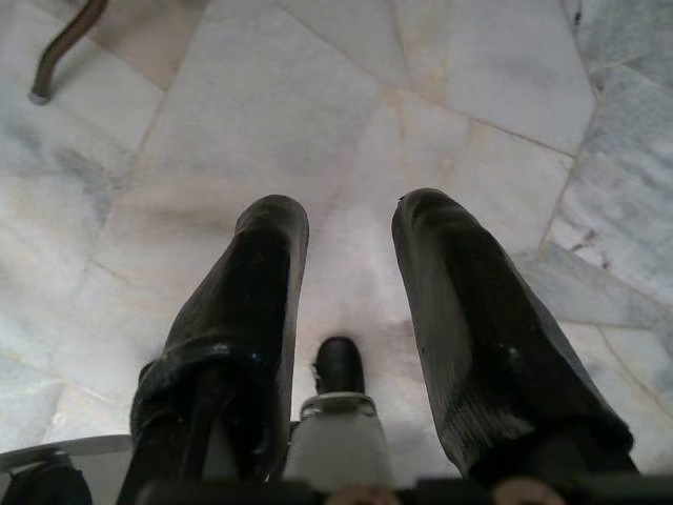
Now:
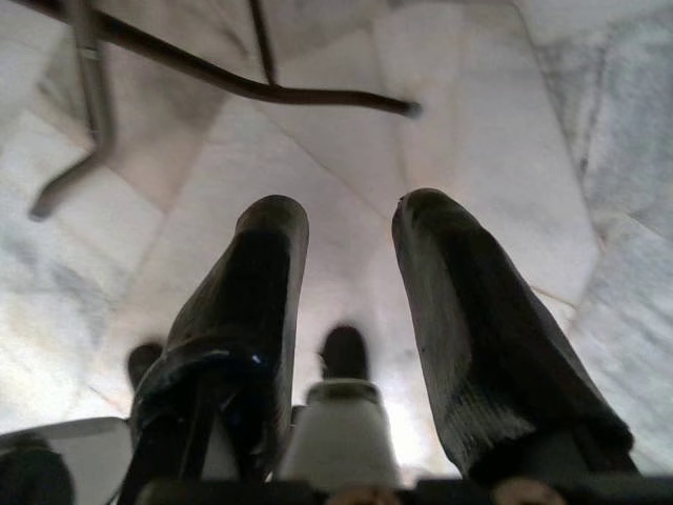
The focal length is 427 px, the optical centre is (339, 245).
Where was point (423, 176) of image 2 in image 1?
[418, 39]
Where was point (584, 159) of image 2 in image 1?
[577, 12]
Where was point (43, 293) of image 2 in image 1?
[48, 175]
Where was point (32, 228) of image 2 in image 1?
[34, 113]
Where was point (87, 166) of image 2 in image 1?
[86, 16]
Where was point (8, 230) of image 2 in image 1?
[10, 118]
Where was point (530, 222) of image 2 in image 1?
[525, 77]
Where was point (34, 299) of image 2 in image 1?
[39, 182]
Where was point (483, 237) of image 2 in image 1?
on the gripper
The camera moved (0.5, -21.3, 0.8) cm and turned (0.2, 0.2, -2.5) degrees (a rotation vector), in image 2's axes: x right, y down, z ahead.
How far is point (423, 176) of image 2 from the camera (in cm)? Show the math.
Match in image 1: (418, 39)
Lens distortion: small
Corrected for the turn = (418, 39) rotated by (-0.2, -0.2, 2.5) degrees = (425, 45)
Parallax in y = 45 - 176 = -131 px
Pixels from centre = 45 - 245 = -200 px
Depth = (focal length * move down - pixels from centre * move ahead) / parallax = (427 * (-21.3) - (-200) * 0.8) / (-131) = (-9095.1 - (-160)) / (-131) = -8935.1 / (-131) = 68.2 cm
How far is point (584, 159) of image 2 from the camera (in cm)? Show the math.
Match in image 1: (577, 12)
Lens distortion: small
Corrected for the turn = (577, 12) rotated by (-0.2, -0.2, 2.5) degrees = (584, 25)
Parallax in y = 25 - 159 = -134 px
Pixels from centre = 25 - 245 = -220 px
Depth = (focal length * move down - pixels from centre * move ahead) / parallax = (427 * (-21.3) - (-220) * 0.8) / (-134) = (-9095.1 - (-176)) / (-134) = -8919.1 / (-134) = 66.6 cm
